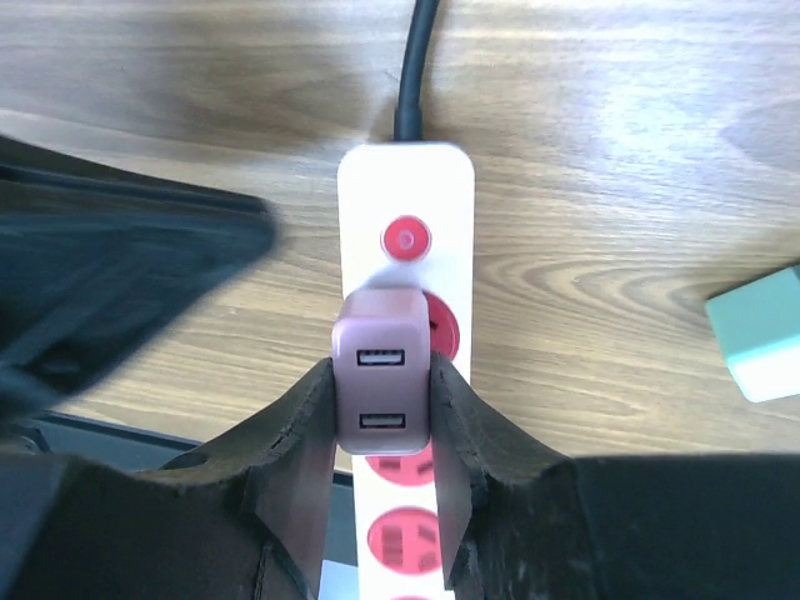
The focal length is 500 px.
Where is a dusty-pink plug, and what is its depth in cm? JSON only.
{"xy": [381, 338], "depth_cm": 12.8}
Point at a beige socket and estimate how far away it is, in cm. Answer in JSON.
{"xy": [406, 188], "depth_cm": 15.8}
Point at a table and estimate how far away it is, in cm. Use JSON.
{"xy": [625, 125], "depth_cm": 16.8}
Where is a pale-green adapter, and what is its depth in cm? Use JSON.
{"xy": [763, 331], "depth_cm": 17.3}
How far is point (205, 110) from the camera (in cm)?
19.2
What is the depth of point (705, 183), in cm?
17.6
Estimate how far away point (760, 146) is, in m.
0.17
